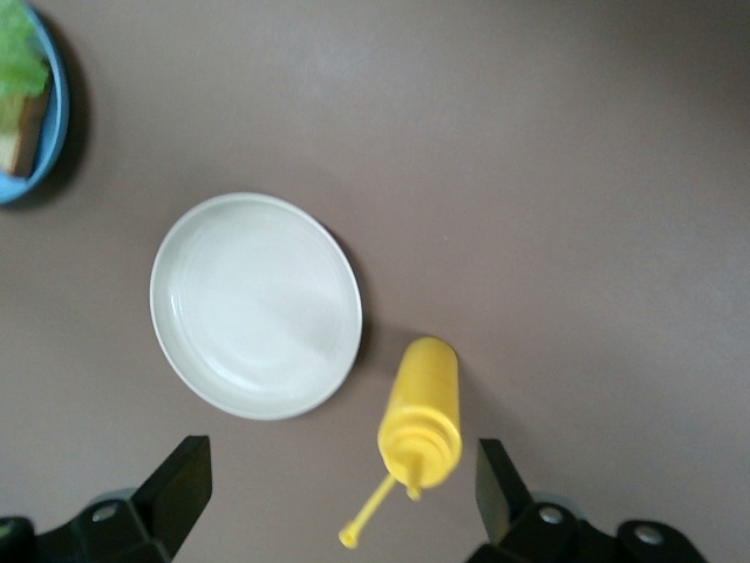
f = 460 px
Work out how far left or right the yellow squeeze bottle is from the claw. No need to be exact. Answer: right by 3 cm
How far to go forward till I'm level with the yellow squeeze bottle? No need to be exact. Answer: 8 cm
